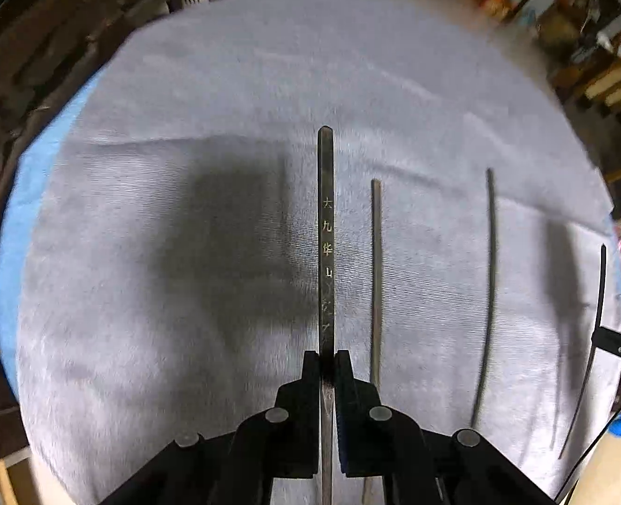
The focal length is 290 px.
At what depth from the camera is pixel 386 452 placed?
0.062 metres

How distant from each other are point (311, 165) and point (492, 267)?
0.192 m

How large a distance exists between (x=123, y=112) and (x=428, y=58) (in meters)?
0.379

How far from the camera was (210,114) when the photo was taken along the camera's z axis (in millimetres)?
222

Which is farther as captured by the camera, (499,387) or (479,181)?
(479,181)

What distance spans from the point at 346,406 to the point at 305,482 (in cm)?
14.8

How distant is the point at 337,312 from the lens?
0.199m

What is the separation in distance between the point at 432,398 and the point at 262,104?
29.2cm

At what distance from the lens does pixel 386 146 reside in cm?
24.6

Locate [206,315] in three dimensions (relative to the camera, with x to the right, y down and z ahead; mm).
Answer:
(-71, 41, 182)

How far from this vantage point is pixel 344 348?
194 mm

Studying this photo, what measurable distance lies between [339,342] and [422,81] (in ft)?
1.036

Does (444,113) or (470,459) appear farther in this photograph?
(444,113)

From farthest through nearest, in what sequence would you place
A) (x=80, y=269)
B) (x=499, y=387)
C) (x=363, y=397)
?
1. (x=499, y=387)
2. (x=80, y=269)
3. (x=363, y=397)

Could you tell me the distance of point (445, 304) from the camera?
217 millimetres

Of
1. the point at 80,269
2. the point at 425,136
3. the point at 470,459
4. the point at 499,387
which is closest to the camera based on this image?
the point at 470,459

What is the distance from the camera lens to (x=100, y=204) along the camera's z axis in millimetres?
184

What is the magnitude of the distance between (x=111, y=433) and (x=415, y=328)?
25.4 cm

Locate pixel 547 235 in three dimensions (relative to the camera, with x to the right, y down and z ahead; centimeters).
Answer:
(29.6, -3.2, 26.9)

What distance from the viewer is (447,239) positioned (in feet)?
0.764

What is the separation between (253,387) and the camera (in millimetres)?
176

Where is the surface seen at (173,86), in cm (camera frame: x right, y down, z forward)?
(-13.3, -16.6, 22.3)

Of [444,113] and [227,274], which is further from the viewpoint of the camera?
[444,113]
